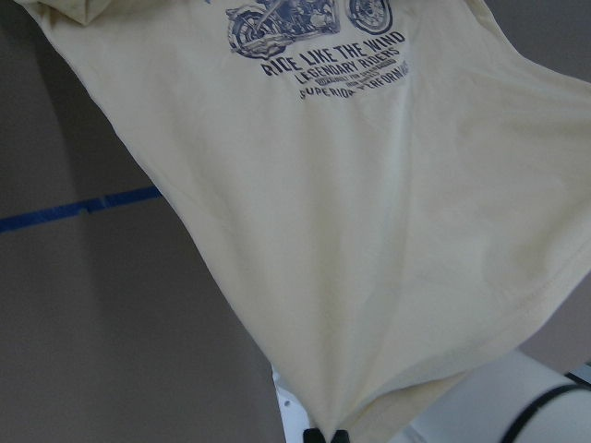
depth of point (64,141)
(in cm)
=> 32.7 cm
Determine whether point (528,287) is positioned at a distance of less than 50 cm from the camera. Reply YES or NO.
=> YES
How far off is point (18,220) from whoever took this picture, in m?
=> 0.325 m
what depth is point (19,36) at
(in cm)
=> 30.3 cm
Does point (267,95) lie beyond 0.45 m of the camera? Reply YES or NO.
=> NO
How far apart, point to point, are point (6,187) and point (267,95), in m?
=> 0.205 m
